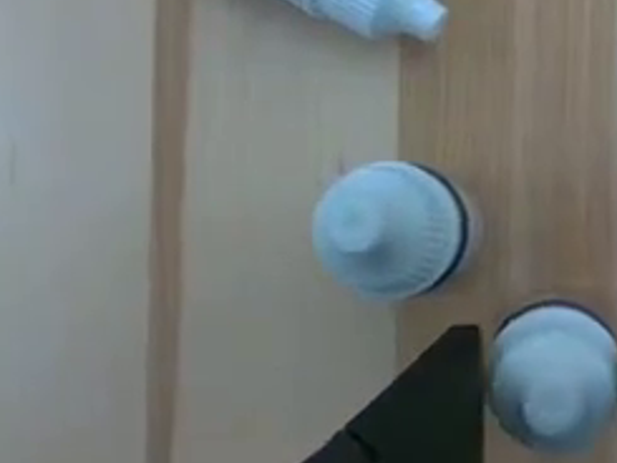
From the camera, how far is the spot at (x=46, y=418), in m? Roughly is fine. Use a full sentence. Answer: Along the camera's viewing axis, the spot at (x=46, y=418) is 0.16 m out.
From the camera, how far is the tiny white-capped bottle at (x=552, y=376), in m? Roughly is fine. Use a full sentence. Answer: Along the camera's viewing axis, the tiny white-capped bottle at (x=552, y=376) is 0.09 m out.
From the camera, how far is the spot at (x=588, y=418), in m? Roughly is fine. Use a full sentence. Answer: Along the camera's viewing axis, the spot at (x=588, y=418) is 0.09 m out.
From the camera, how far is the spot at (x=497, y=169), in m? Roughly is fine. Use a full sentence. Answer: Along the camera's viewing axis, the spot at (x=497, y=169) is 0.13 m out.
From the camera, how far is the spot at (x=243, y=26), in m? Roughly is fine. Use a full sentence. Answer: Along the camera's viewing axis, the spot at (x=243, y=26) is 0.15 m out.
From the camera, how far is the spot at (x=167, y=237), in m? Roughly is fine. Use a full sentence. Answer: Along the camera's viewing axis, the spot at (x=167, y=237) is 0.15 m out.
